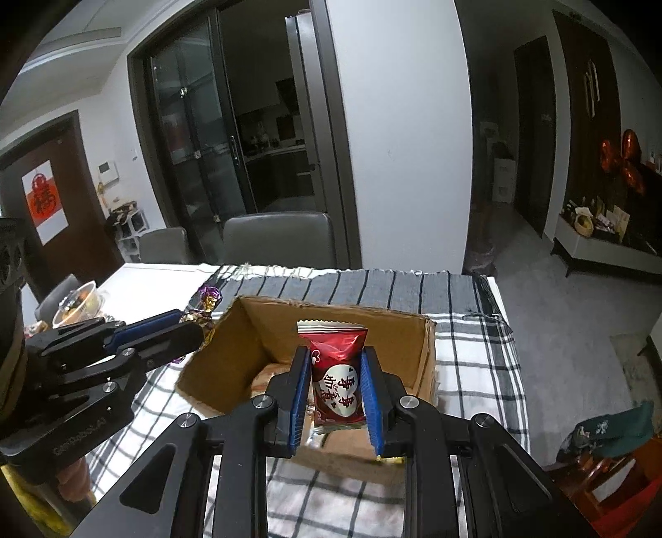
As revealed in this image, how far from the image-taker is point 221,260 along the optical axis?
199.1 cm

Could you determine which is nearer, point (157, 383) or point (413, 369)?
point (413, 369)

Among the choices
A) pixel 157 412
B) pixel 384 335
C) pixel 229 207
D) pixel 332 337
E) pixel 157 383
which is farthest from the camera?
pixel 229 207

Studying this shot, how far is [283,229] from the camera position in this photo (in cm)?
67.3

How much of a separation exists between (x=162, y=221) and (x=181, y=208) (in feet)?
0.649

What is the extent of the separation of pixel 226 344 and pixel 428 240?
4.059 feet

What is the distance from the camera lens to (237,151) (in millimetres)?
1330

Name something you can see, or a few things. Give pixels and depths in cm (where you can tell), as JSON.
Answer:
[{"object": "clear lidded bowl", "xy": [79, 304]}, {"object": "red snack packet", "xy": [336, 373], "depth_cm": 11.2}]

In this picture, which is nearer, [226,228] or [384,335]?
[384,335]

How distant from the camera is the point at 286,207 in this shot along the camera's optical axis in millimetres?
3166

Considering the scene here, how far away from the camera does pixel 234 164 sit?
1399mm

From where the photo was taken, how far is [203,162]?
144.7 centimetres

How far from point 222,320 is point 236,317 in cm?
2.4

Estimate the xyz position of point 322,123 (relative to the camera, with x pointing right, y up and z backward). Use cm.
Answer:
(-6.3, 86.3, -116.3)

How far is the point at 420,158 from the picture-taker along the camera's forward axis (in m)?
1.046

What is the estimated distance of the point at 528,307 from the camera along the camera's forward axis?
1.298m

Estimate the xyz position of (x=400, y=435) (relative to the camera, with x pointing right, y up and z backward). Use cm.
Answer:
(2.0, -4.6, -6.7)

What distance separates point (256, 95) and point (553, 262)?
4028mm
